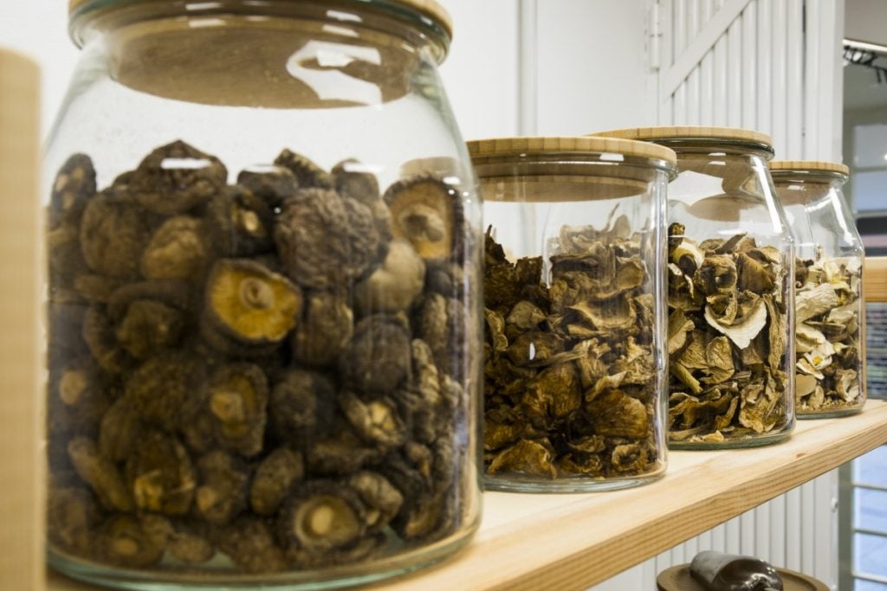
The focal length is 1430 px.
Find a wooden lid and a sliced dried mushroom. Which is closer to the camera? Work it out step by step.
Wooden lid: at (568, 146), depth ≈ 75.3 cm
Sliced dried mushroom: at (249, 307), depth ≈ 56.1 cm
Depths: 56.1 < 75.3
Closer: sliced dried mushroom
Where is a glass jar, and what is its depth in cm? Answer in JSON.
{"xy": [572, 312], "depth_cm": 75.3}
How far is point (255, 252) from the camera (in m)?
0.567
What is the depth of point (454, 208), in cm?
63.7
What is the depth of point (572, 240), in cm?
78.6
